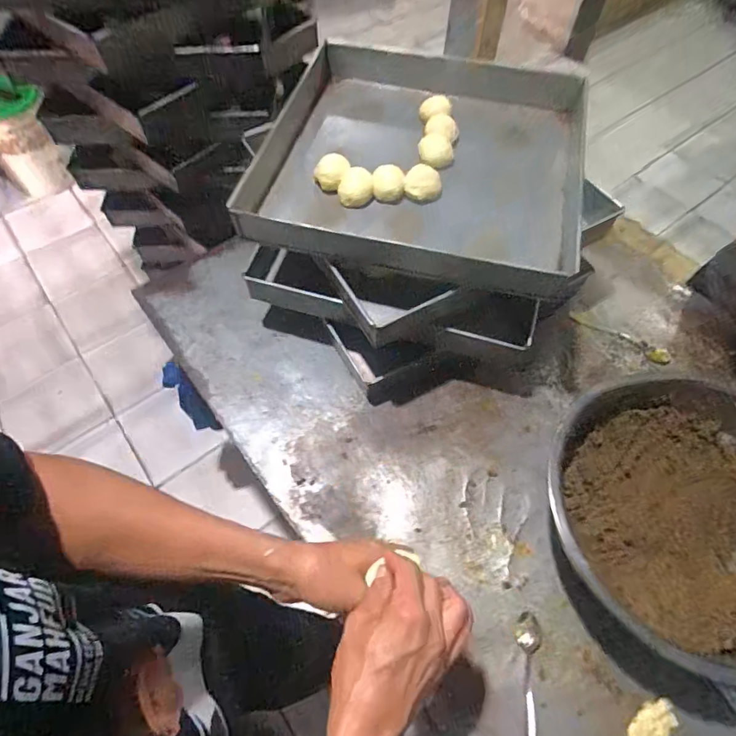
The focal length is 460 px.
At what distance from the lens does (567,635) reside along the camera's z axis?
1.886ft

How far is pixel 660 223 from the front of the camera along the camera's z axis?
1.929 m

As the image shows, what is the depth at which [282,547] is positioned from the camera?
1.342 feet

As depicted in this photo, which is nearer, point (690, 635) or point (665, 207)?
point (690, 635)

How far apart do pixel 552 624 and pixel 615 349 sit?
449 millimetres

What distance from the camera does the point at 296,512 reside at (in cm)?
65.7

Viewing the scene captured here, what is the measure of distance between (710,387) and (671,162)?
1.903 metres

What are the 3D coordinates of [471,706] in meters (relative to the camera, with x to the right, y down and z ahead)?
(0.122, 0.397, 0.546)

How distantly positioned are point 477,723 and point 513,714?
1.68 inches

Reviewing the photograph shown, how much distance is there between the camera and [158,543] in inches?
14.99

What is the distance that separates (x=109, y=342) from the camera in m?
1.608

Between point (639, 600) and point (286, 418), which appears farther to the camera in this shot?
point (286, 418)

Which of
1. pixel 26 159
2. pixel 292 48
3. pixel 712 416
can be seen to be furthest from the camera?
pixel 26 159

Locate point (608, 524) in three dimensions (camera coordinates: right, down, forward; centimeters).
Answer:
(32.2, 20.8, 62.0)

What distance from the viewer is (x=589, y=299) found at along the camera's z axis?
0.838 m

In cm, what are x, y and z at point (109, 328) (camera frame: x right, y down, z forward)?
(-89.5, -13.5, 160.9)

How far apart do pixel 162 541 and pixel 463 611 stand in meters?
0.259

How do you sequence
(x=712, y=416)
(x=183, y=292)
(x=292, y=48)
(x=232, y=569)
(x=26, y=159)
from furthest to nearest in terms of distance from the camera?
(x=26, y=159), (x=292, y=48), (x=183, y=292), (x=712, y=416), (x=232, y=569)

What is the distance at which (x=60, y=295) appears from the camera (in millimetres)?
1850

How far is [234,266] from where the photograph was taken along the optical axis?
0.814 metres

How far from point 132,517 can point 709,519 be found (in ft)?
2.312

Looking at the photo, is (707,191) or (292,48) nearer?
(292,48)

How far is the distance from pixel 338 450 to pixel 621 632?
1.400 feet
